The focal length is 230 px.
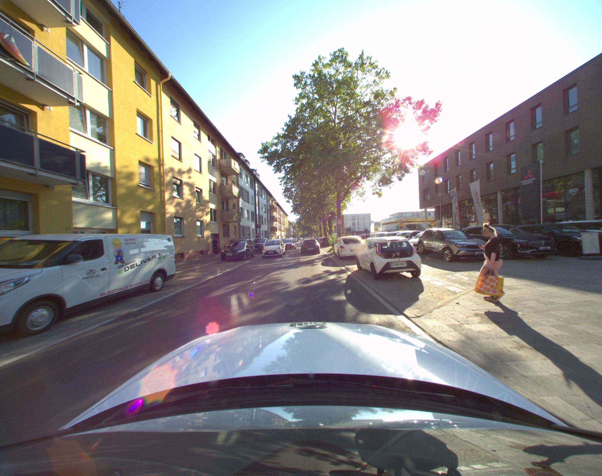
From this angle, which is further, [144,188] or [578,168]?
[578,168]

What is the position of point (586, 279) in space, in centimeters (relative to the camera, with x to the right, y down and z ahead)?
(784, 116, 627)

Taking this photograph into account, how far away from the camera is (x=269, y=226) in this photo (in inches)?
2134

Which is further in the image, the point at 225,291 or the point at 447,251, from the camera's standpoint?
the point at 447,251

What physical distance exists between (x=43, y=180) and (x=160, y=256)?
13.4 ft

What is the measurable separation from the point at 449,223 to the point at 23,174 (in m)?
40.1

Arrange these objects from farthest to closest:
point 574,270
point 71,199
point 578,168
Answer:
point 578,168 → point 71,199 → point 574,270

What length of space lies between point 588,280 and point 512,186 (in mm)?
21457

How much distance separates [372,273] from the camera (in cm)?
831

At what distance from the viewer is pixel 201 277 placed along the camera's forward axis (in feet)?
33.9

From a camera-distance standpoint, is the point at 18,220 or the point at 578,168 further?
the point at 578,168

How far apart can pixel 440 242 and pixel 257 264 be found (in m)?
10.7

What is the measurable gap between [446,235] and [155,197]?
659 inches

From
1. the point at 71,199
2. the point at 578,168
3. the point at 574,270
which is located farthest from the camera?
the point at 578,168

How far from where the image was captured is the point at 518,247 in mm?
10380

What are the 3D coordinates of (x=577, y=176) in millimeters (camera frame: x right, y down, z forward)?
(24579, -5356, 20323)

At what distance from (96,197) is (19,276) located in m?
7.94

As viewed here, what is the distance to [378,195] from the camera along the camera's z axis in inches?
916

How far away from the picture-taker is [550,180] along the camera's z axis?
19.6m

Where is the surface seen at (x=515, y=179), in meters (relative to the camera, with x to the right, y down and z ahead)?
(20.41, -5.45, 21.90)

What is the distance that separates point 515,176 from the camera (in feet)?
71.9

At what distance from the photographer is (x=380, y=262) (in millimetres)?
7704

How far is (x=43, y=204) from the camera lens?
788 cm
